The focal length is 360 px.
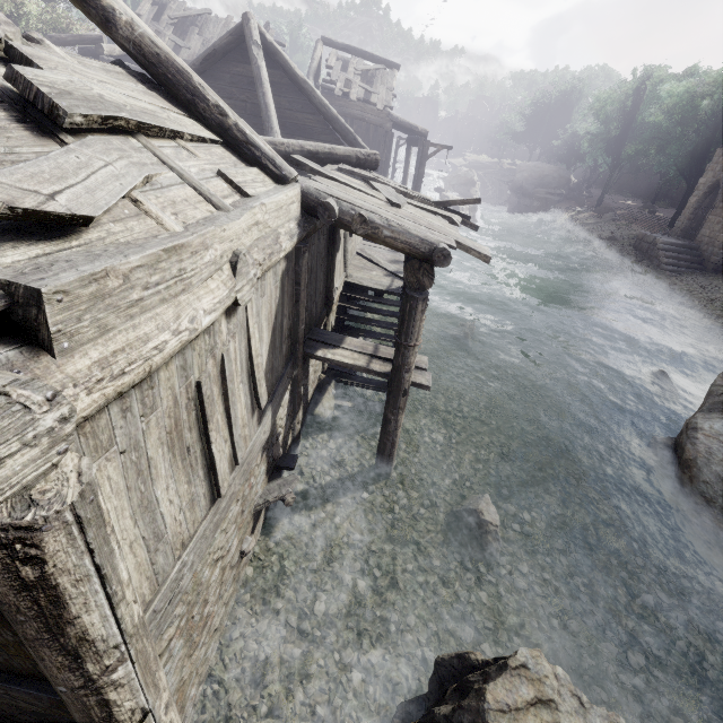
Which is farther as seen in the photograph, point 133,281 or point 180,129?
point 180,129

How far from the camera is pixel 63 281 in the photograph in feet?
6.15

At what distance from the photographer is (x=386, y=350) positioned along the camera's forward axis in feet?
25.2

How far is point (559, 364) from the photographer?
14.1 m

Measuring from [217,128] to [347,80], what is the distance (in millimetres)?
20165

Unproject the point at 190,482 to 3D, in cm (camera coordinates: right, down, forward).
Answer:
(-169, 120, 357)

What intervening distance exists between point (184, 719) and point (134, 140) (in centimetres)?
640

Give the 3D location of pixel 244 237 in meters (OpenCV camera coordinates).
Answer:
(-1.26, -1.33, 3.90)

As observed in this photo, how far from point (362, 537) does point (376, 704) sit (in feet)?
7.91

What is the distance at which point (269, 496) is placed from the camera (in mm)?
5941

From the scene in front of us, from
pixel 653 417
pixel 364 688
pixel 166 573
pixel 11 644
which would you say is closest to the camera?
pixel 11 644

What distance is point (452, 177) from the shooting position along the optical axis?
45844 millimetres

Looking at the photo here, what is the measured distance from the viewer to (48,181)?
6.98 ft

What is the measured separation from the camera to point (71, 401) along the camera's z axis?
1.93m

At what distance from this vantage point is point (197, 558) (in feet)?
12.6

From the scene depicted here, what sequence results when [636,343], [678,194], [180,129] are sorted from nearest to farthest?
1. [180,129]
2. [636,343]
3. [678,194]

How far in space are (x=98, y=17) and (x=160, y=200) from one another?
3357 millimetres

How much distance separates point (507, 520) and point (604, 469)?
376 centimetres

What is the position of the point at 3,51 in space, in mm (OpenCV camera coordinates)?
(-2873, -2491, 2904)

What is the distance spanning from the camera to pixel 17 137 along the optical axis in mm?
2455

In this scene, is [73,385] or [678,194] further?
[678,194]

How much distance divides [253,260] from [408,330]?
322cm

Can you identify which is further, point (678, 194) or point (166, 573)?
point (678, 194)
